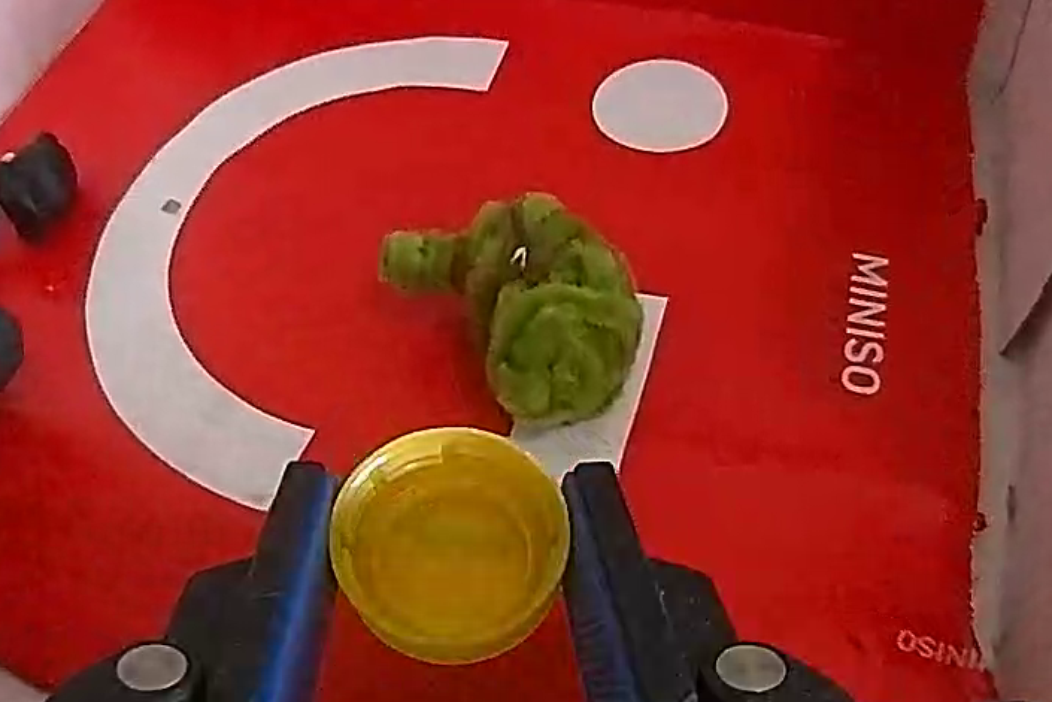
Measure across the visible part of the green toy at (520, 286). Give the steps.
True span ≈ 3.9 cm
Edges: (466, 229), (619, 390)
Span in pixels = √((619 - 466)² + (390 - 229)²) = 222 px
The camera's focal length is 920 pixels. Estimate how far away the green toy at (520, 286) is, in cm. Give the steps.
Distance = focal length × true span / span in pixels = 920 × 3.9 / 222 = 16.2 cm
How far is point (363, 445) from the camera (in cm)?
16.4
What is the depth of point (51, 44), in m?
0.264
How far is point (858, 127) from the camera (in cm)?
19.9
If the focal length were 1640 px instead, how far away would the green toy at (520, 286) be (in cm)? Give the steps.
Distance = focal length × true span / span in pixels = 1640 × 3.9 / 222 = 28.8 cm
